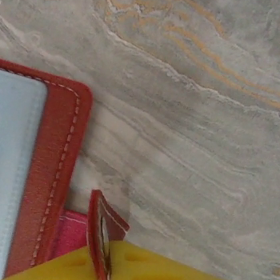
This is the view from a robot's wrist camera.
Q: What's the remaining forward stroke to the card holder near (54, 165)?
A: 1.9 cm
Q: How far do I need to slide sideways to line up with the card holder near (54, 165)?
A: left: 1.6 cm
